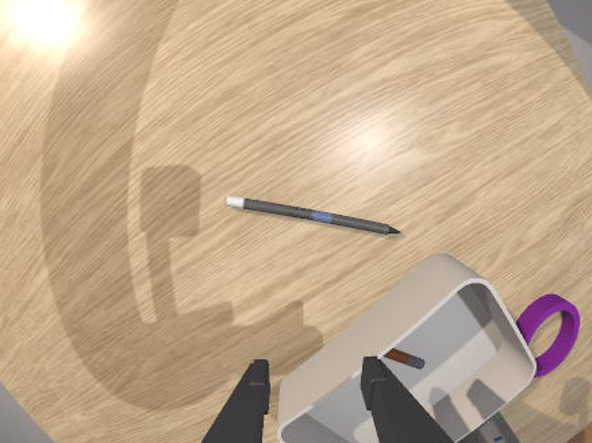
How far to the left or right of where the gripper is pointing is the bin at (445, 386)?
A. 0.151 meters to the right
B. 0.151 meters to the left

A. 0.151 meters to the right

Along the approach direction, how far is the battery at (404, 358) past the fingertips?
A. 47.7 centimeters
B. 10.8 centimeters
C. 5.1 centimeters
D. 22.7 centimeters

B. 10.8 centimeters

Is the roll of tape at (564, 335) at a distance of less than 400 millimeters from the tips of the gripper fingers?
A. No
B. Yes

B. Yes

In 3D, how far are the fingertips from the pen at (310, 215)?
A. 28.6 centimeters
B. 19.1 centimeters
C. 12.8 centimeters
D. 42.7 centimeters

C. 12.8 centimeters

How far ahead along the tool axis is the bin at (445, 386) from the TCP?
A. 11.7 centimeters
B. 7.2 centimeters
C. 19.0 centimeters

A. 11.7 centimeters

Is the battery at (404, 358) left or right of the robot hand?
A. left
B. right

B. right

